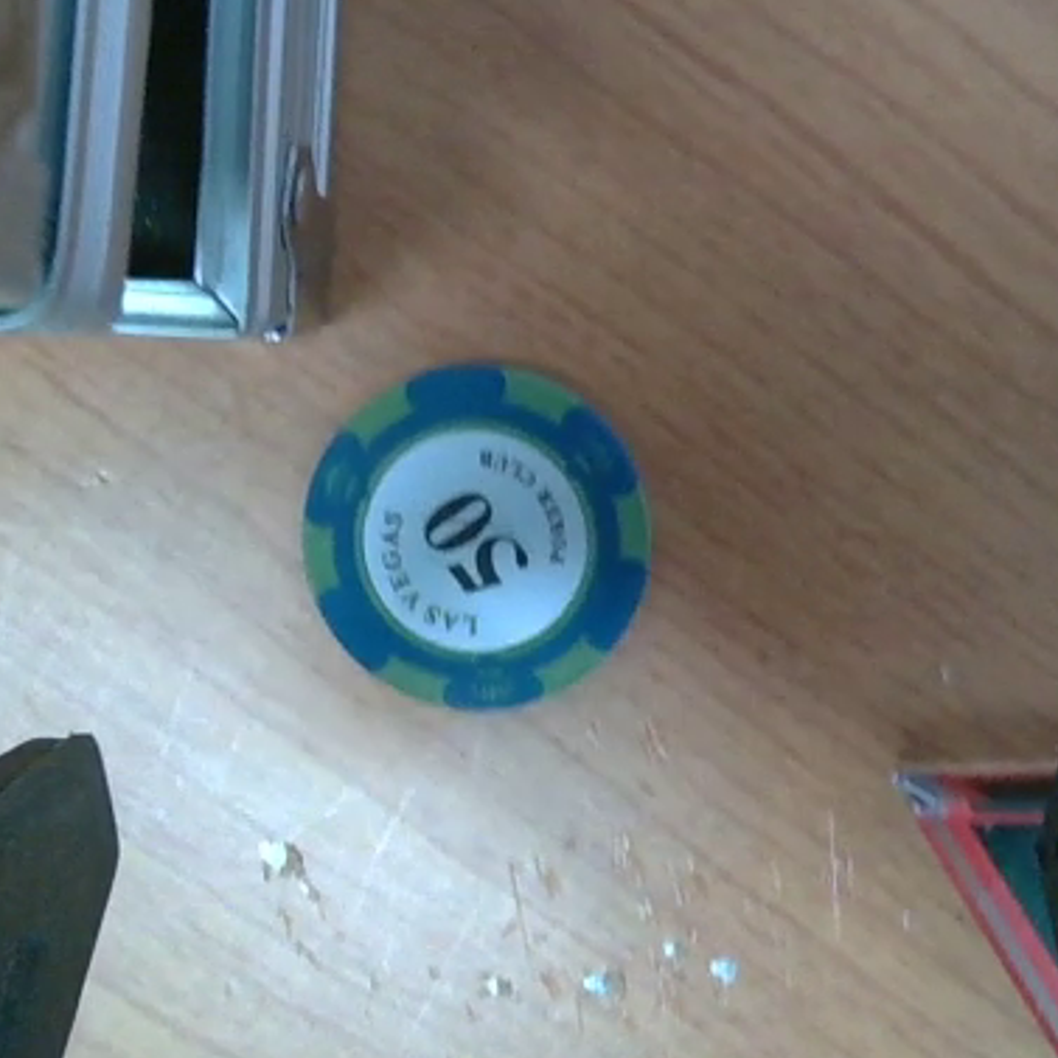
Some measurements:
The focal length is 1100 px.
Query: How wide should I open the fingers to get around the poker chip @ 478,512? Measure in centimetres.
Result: roughly 4.0 centimetres
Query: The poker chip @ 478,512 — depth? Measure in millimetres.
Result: roughly 126 millimetres
